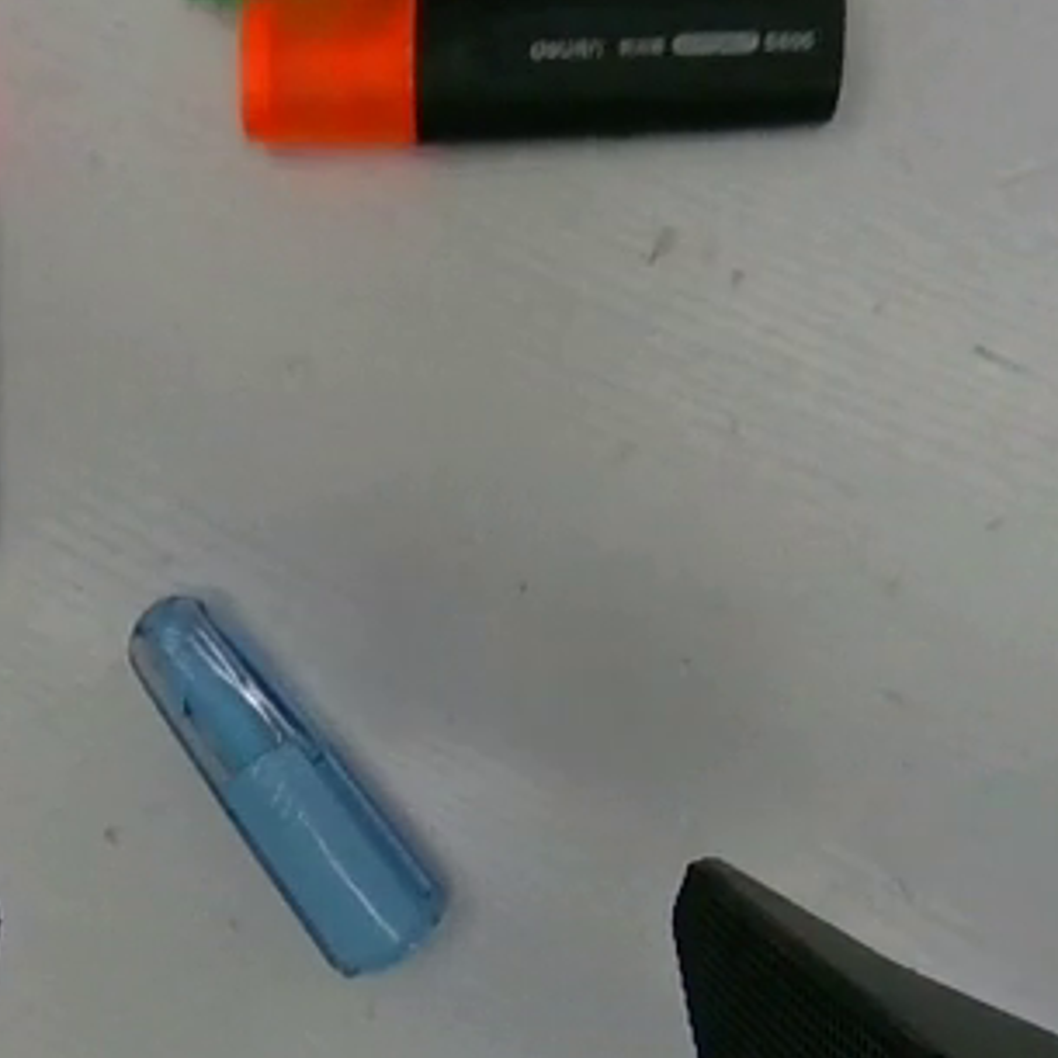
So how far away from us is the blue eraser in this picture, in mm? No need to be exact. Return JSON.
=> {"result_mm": 266}
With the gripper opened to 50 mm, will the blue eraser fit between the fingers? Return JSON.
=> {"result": true}
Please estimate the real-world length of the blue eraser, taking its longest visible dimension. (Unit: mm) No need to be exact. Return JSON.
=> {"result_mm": 84}
